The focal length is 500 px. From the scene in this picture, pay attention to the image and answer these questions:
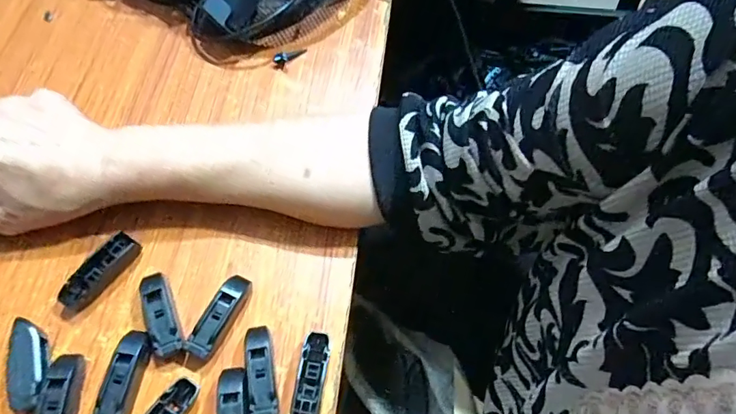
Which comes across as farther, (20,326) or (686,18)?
(20,326)

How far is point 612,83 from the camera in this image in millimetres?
224

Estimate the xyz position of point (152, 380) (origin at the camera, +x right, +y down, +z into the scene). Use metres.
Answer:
(-0.132, 0.106, 0.306)

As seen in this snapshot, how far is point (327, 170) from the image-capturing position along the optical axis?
0.323 m

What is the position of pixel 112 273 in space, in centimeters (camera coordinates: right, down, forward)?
(-16.9, 4.4, 33.0)

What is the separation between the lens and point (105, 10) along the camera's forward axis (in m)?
0.438

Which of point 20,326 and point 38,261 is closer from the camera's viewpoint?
point 20,326

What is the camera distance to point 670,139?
0.205 metres

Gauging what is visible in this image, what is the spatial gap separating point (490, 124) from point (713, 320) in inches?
5.62

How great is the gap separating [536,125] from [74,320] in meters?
0.305

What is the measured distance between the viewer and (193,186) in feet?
1.069

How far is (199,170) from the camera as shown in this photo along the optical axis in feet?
1.058

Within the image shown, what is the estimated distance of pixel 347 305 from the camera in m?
0.333

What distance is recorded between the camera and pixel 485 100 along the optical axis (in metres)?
0.303

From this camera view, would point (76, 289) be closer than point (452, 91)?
Yes

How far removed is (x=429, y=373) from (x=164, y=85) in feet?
1.074

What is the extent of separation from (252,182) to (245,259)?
0.056 metres

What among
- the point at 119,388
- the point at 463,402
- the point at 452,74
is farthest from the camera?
the point at 452,74

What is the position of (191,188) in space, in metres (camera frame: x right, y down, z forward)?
(-0.115, -0.012, 0.326)

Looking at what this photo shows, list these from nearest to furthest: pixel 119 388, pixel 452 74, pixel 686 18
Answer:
pixel 686 18
pixel 119 388
pixel 452 74

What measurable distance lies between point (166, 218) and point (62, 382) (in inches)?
4.63

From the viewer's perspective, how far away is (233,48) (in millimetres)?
422

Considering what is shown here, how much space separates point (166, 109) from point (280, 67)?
9.7cm
